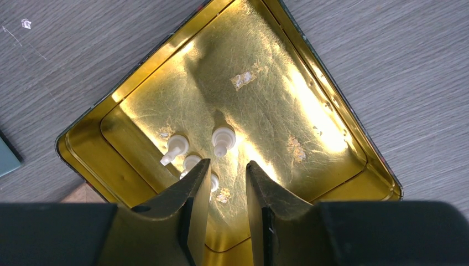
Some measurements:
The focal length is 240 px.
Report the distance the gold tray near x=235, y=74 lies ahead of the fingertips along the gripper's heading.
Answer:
approx. 0.07m
